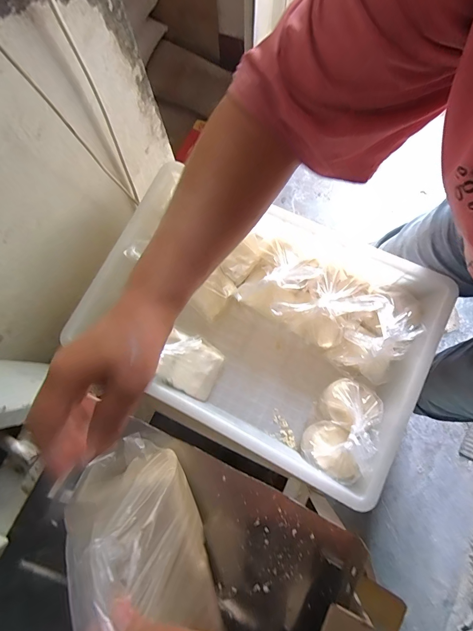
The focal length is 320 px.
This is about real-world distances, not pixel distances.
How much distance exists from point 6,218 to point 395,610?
3.412 ft

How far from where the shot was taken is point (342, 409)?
0.56 m

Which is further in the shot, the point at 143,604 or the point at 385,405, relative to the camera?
the point at 385,405

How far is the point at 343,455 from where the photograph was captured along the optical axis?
0.53m

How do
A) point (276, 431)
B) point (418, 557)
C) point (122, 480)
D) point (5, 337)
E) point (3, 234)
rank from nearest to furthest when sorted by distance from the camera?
point (122, 480) < point (3, 234) < point (5, 337) < point (276, 431) < point (418, 557)

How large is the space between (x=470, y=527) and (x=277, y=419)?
81.7 centimetres

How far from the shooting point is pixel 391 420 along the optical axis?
21.08 inches

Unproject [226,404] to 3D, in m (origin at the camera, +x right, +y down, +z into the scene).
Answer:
(-0.021, 0.178, 0.647)

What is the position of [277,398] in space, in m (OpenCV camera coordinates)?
(0.083, 0.166, 0.642)

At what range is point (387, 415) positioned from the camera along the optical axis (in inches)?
21.39

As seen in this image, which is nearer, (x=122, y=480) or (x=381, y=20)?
(x=381, y=20)

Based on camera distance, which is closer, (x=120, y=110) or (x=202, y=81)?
(x=120, y=110)

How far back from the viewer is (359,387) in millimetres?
570

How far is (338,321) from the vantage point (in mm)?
584

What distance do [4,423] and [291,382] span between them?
47.9cm

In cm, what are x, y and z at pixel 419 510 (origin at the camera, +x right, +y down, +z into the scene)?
(55.3, 58.9, 97.0)

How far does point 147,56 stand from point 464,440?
173.2 cm

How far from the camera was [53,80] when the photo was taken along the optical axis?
42.9 centimetres

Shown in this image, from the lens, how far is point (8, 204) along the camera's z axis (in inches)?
17.74

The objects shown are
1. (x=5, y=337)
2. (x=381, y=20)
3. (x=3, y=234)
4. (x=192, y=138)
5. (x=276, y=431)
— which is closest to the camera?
(x=381, y=20)

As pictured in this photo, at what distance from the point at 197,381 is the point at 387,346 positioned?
335mm

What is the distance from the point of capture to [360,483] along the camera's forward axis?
0.51m

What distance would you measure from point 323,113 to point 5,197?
0.44 meters
